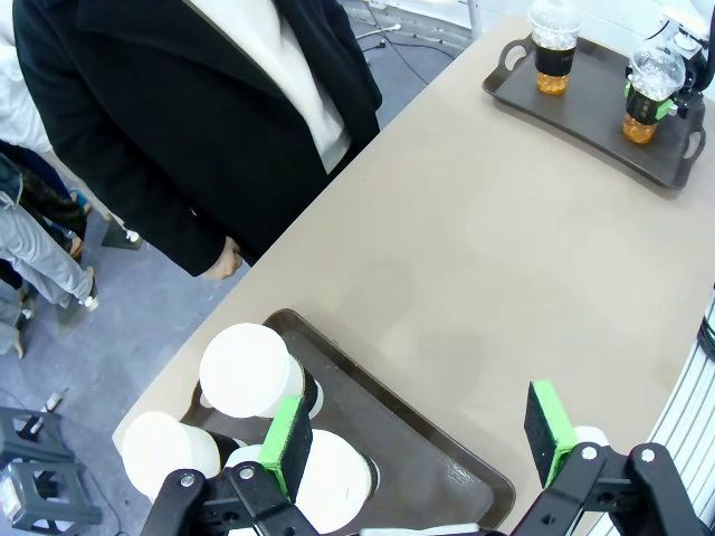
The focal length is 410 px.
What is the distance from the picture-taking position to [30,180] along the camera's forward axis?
5.654 feet

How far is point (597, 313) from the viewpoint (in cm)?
45.6

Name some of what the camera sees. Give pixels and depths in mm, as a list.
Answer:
- white lidded paper cups [247, 370]: 358 mm

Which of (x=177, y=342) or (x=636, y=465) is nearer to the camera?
(x=636, y=465)

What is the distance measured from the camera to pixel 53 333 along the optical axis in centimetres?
186.9

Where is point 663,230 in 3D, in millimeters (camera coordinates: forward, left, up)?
(472, -449, 63)

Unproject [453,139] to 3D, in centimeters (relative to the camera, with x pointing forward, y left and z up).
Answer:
(62.4, -15.7, 22.0)

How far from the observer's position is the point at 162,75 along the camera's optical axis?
41.2cm

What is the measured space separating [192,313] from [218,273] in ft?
3.71

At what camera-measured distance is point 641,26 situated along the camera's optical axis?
109.1 centimetres

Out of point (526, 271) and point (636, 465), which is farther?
point (526, 271)

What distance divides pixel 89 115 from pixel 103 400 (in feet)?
5.50

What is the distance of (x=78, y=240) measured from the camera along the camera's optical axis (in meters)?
2.09

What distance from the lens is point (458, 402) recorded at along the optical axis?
0.46 m

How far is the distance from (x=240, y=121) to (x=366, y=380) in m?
0.38

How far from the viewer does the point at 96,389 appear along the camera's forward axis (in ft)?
5.38

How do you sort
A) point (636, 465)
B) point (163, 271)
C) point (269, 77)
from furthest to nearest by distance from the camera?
point (163, 271) → point (269, 77) → point (636, 465)

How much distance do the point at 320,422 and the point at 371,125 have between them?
1.660 feet
